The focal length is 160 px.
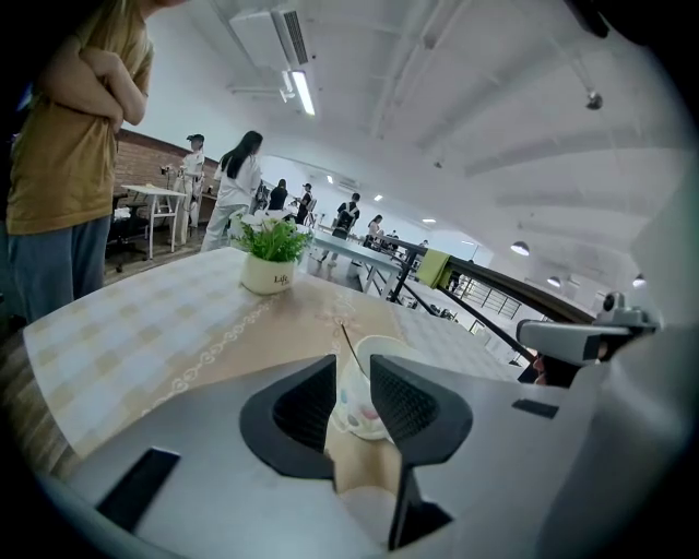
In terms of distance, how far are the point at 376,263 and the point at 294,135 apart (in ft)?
11.396

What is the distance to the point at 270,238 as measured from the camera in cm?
30.6

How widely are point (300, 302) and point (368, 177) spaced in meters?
3.584

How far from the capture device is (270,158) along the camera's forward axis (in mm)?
3060

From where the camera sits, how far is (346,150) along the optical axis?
9.578ft

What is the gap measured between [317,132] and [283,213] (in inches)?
149.25

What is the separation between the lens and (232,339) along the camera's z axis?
0.197 metres

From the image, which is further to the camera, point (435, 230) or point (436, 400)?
point (435, 230)

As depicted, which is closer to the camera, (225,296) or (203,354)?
(203,354)

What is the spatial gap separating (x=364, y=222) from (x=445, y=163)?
2255 mm

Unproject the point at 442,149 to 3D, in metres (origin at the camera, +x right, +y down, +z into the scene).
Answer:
(1.737, -2.429, 2.395)

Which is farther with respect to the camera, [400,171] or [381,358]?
[400,171]

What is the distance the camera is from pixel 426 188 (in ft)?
10.382

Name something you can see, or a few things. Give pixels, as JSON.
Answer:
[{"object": "spoon handle", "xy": [351, 347]}, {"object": "cup", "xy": [364, 406]}]

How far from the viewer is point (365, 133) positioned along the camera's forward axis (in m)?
2.750

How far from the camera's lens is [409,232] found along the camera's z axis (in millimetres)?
3903

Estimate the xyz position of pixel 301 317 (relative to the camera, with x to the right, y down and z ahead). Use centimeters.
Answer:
(-9.5, 7.8, 31.2)

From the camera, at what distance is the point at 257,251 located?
1.022 ft
